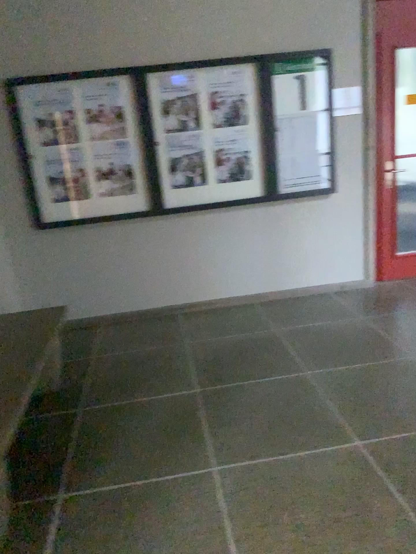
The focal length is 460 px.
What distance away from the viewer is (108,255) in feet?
12.6

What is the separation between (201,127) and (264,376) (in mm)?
2041

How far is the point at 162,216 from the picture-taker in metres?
3.85

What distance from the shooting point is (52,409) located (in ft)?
8.73

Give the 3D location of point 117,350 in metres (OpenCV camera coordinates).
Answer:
(-0.65, 0.58, 3.35)

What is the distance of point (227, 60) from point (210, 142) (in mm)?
632

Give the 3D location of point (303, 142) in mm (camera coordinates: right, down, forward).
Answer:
(805, -1071, 3852)

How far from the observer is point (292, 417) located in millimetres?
2365

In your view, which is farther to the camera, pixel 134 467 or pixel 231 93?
pixel 231 93

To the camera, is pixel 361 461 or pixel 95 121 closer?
pixel 361 461

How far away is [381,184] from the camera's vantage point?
13.4 feet

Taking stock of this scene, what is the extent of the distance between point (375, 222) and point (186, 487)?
3.06 m

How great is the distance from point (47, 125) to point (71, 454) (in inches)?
95.8

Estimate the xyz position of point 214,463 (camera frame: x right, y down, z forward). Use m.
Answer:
(0.03, 0.87, 2.09)

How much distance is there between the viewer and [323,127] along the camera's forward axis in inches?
151

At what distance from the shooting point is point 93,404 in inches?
105

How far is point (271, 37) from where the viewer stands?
3.59m

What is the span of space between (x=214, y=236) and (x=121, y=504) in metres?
2.45

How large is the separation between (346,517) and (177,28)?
3.35 meters

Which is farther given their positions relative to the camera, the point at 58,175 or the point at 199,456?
the point at 58,175

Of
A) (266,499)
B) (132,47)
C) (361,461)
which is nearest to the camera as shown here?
(266,499)

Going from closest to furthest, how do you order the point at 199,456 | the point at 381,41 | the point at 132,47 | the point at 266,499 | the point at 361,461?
1. the point at 266,499
2. the point at 361,461
3. the point at 199,456
4. the point at 132,47
5. the point at 381,41

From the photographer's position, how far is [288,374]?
9.16 feet
